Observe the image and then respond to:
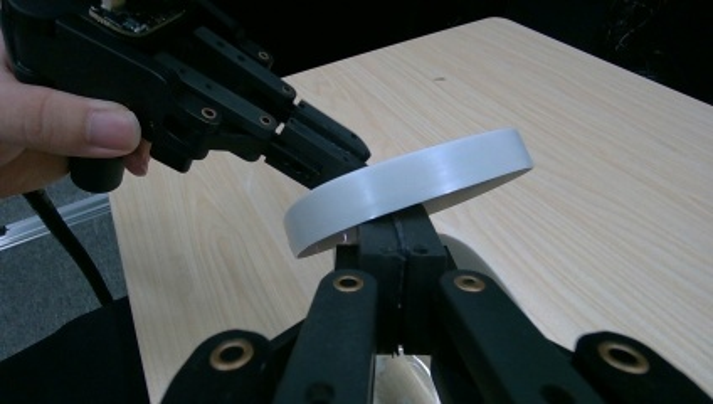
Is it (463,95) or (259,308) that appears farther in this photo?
(463,95)

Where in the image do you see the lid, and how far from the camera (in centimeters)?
[421,180], 9.5 centimeters

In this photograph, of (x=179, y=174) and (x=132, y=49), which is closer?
(x=132, y=49)

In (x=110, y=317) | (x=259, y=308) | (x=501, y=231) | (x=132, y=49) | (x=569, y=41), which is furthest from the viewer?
(x=569, y=41)

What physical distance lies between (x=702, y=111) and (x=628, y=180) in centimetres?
17.2

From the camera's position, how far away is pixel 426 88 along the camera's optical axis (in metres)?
0.437

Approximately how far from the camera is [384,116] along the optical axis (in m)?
0.398

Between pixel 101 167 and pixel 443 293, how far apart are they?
176 millimetres

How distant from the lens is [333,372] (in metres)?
0.050

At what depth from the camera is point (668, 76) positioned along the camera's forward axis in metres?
1.524

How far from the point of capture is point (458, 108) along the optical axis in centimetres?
40.7

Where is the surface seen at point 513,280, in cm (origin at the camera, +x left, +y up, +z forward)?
(-11.2, -5.6, 25.9)

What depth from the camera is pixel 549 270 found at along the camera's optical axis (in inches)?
10.43

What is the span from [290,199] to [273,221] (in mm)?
26

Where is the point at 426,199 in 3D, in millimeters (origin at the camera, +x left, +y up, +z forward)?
(-18, 1, 94)

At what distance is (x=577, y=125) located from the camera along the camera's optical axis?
0.383m

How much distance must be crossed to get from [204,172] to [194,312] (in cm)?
14.2

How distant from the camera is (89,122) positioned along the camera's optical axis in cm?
12.1
